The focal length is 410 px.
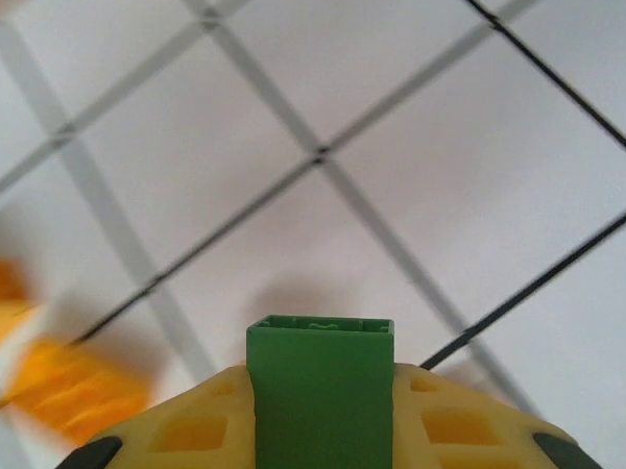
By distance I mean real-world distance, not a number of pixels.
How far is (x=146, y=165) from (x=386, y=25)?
0.445 feet

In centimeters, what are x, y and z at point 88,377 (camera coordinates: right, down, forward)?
(-9.3, 5.9, 16.7)

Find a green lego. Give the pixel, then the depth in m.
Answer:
(320, 404), 0.070 m

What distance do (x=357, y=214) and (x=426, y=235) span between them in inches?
1.21

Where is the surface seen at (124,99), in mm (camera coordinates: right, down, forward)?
(-99, -71, 217)

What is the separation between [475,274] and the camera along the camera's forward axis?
167 mm

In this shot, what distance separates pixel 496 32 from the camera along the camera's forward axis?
0.187 m

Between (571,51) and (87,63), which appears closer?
(571,51)

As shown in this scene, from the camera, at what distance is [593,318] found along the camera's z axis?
156 millimetres

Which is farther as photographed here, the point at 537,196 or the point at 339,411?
the point at 537,196

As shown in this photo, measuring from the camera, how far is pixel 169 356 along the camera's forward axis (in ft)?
0.603

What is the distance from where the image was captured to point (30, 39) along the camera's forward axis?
238 mm

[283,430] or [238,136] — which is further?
[238,136]

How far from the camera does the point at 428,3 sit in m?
0.196

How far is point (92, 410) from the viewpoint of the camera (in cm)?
16.3

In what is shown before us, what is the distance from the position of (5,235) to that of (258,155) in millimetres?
141

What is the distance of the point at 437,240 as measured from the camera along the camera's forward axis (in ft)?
0.567

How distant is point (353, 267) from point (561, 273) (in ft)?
0.271
